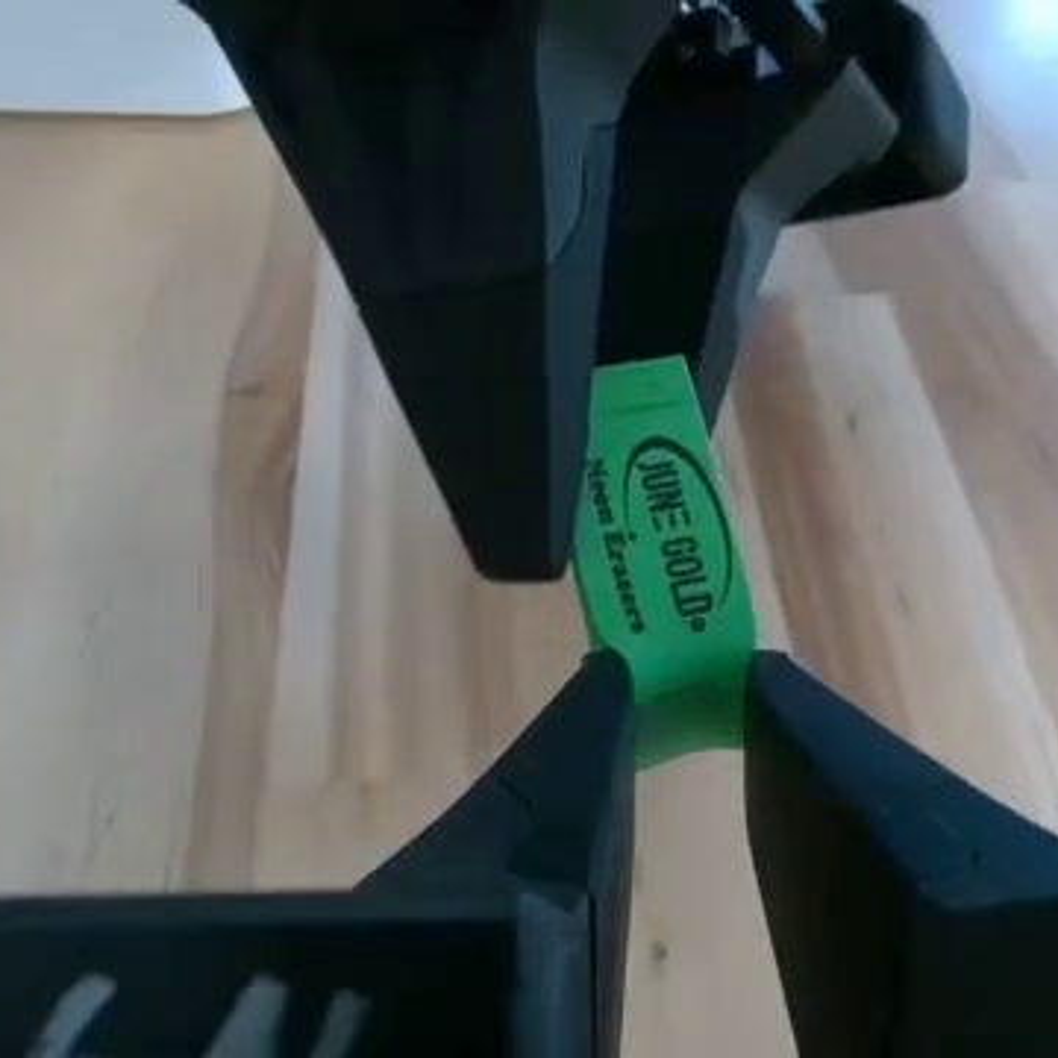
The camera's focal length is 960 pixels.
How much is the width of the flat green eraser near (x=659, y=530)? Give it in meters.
0.019 meters
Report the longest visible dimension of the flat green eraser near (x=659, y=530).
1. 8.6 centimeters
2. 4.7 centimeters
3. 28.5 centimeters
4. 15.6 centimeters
2.
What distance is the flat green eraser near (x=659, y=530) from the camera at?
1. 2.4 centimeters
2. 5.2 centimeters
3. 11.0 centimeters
3.
